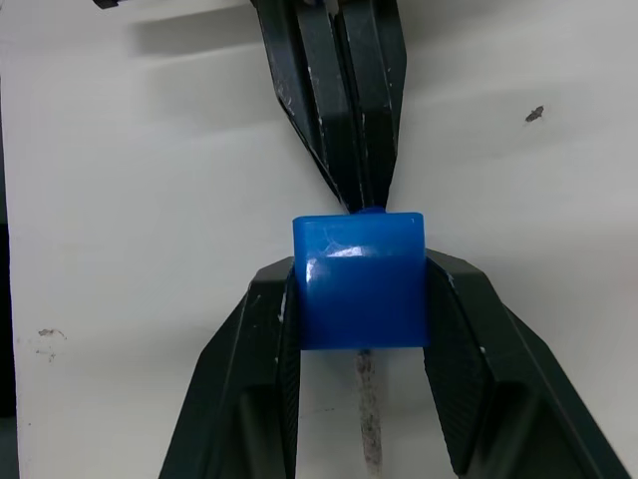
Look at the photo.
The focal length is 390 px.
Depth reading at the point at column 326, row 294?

8.3 centimetres

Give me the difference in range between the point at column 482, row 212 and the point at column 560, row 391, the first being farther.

5.7 centimetres

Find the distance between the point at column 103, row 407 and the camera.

10.5 centimetres

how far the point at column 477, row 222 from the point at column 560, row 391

6.4 centimetres

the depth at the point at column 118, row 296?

11.2 centimetres

